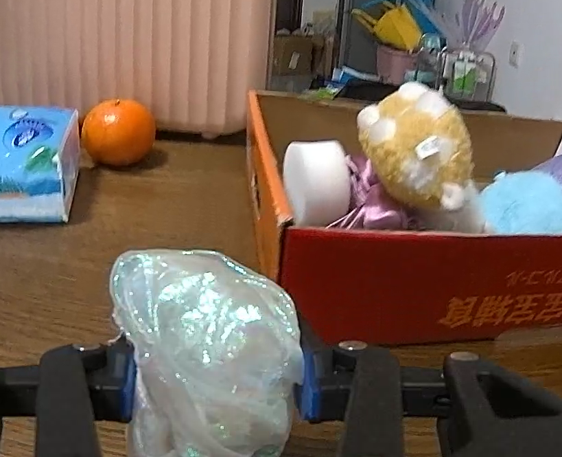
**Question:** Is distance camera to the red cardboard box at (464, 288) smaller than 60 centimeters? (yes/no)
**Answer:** Yes

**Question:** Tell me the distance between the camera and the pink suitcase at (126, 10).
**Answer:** 42.3 centimeters

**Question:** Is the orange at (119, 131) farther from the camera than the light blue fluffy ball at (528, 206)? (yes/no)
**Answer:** Yes

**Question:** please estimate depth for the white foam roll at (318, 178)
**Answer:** 32.3 centimeters

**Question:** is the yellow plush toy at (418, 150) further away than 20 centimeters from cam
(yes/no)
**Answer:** Yes

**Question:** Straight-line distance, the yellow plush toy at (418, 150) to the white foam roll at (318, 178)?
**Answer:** 9.0 centimeters

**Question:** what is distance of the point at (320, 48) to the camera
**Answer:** 406.8 centimeters

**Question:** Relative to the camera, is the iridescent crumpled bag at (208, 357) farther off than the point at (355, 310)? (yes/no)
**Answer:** No

